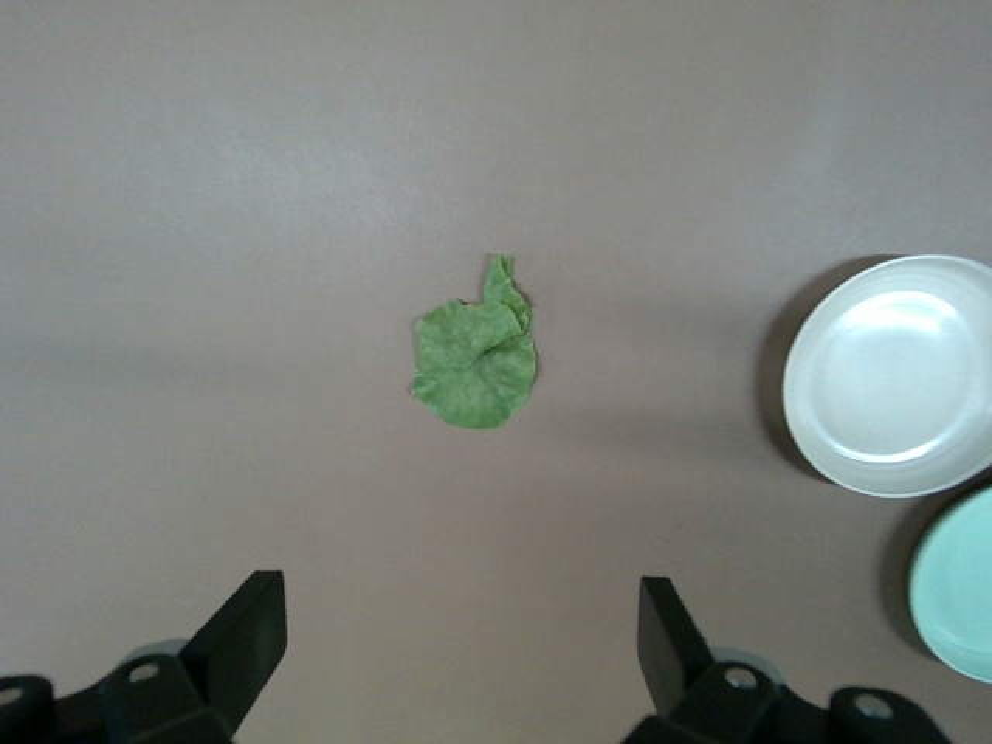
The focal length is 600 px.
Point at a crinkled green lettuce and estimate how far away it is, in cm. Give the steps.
Position in the image: (476, 351)
Endpoints: (414, 341), (533, 341)
Size in pixels = 533 − 414 = 119 px
Real size ≈ 9.9 cm
Distance = focal length × real size ÷ size in pixels = 600 × 9.9 ÷ 119 = 49.9 cm
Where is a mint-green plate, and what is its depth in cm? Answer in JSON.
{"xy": [961, 580], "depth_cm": 52.5}
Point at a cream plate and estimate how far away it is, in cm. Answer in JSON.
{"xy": [893, 377], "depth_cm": 49.0}
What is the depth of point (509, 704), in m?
0.577
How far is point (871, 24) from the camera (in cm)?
44.4
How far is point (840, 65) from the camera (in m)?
0.451
